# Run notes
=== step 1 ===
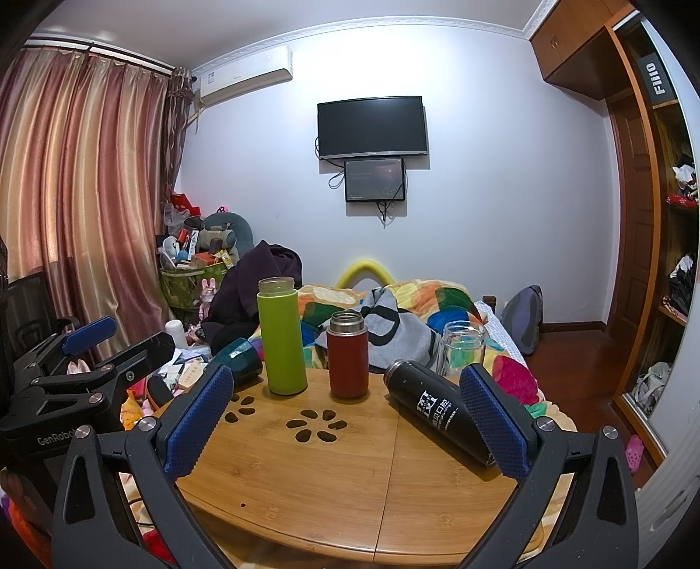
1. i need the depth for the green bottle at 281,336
Close to 1.3 ft.
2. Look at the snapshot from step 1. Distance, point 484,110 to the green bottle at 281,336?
It comes to 6.6 ft.
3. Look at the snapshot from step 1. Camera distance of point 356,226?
Looks like 6.1 ft.
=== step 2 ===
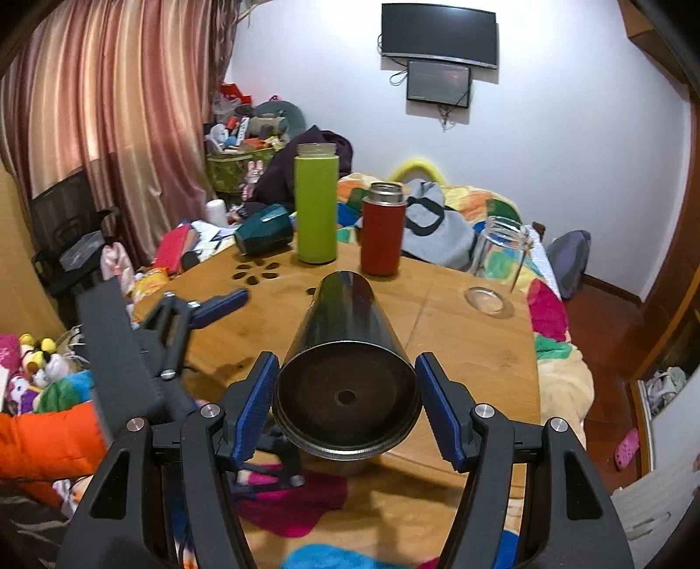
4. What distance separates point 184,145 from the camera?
I'd say 4.7 ft.
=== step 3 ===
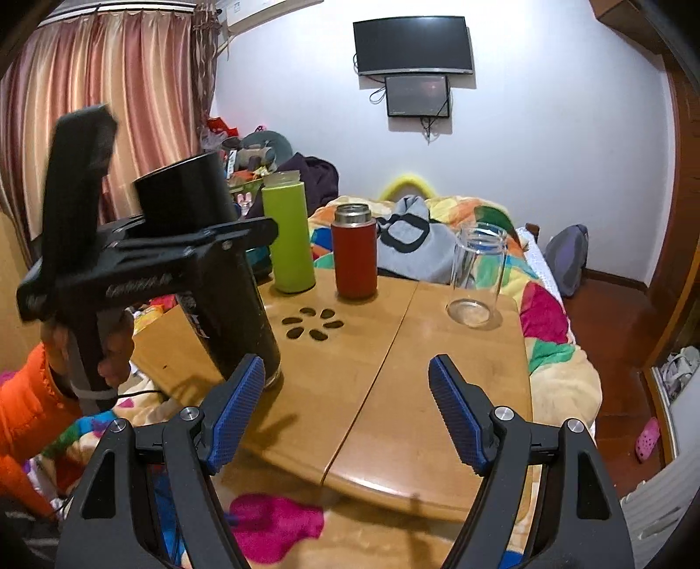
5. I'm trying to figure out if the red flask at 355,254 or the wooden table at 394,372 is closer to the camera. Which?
The wooden table is closer to the camera.
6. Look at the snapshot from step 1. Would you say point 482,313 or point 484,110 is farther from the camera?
Point 484,110 is farther.
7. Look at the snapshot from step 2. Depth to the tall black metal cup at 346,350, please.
The camera is 0.3 ft from the tall black metal cup at 346,350.
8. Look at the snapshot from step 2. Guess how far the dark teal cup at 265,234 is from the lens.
1.4 ft from the camera.
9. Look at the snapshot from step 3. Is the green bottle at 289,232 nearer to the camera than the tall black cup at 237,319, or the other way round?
The tall black cup, it seems.
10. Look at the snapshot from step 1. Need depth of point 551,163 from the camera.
4.5 ft.
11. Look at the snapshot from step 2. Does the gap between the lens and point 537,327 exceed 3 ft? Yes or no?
No.
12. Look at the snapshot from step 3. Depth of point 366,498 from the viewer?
I'd say 0.5 ft.
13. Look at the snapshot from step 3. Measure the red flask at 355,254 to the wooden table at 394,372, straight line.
About 0.5 ft, straight-line.
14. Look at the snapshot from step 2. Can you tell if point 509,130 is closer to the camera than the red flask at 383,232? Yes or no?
No.
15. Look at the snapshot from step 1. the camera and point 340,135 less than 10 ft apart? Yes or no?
Yes.
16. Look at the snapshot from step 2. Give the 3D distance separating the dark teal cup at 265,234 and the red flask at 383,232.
approx 0.6 ft
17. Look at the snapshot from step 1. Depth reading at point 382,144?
The depth is 5.2 ft.
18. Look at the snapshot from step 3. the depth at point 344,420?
The depth is 0.7 ft.
